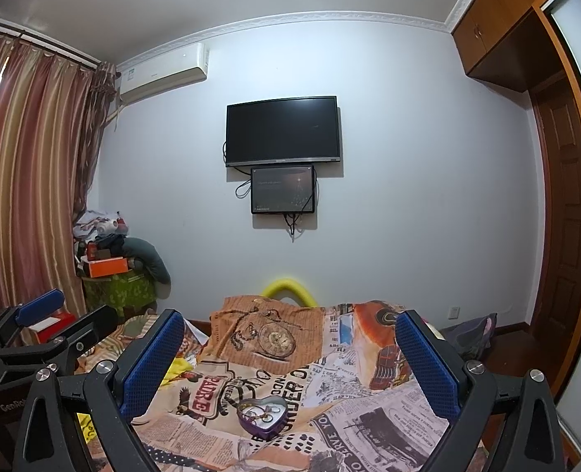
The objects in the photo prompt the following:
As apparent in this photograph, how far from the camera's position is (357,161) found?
1.517 m

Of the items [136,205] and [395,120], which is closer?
[395,120]

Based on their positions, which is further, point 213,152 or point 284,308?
point 213,152

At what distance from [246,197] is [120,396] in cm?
162.5

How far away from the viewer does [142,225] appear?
5.820 feet

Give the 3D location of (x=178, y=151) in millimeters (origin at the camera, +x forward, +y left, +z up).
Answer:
(1680, 818, 622)

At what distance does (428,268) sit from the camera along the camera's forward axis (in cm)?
151.3

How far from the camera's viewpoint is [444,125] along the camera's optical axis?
1399 millimetres

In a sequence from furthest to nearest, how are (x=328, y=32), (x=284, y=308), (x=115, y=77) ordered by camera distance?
(x=115, y=77), (x=328, y=32), (x=284, y=308)

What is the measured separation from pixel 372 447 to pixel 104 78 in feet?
9.119

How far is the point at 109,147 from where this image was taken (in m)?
1.779

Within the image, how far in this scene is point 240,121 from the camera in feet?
4.998

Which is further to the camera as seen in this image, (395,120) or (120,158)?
(120,158)

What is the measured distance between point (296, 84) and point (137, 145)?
1338 mm

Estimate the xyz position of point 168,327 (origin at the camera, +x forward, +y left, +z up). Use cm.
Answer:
(10.3, 5.6, -4.2)

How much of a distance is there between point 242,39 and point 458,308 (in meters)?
2.591

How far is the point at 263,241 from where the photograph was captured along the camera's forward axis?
165.2cm

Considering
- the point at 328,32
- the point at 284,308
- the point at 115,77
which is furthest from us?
the point at 115,77

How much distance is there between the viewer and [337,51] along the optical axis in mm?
1446

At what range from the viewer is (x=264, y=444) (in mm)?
343

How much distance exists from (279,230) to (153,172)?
1097mm

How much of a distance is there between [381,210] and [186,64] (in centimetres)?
173.2

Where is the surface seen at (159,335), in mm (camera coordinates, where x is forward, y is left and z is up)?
(95, 57, -43)
